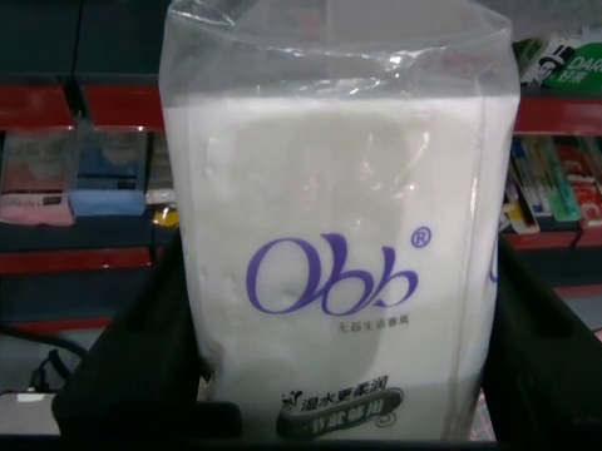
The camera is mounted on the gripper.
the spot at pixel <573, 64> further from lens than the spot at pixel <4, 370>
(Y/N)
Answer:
N
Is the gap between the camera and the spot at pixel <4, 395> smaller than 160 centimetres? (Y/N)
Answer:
Y
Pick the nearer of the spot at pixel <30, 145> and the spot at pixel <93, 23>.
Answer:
the spot at pixel <93, 23>
